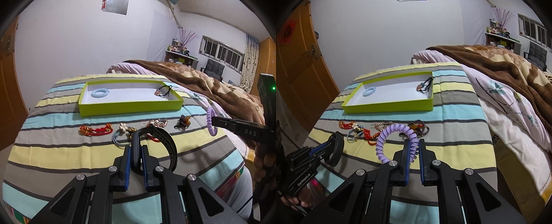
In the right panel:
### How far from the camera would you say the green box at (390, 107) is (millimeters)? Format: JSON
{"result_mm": 249}

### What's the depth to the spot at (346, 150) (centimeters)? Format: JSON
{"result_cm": 20.3}

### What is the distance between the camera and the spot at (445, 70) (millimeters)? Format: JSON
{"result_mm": 370}

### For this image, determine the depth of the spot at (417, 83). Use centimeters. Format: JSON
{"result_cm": 34.1}

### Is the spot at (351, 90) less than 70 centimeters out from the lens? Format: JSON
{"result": true}

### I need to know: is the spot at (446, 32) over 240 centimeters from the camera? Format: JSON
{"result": false}

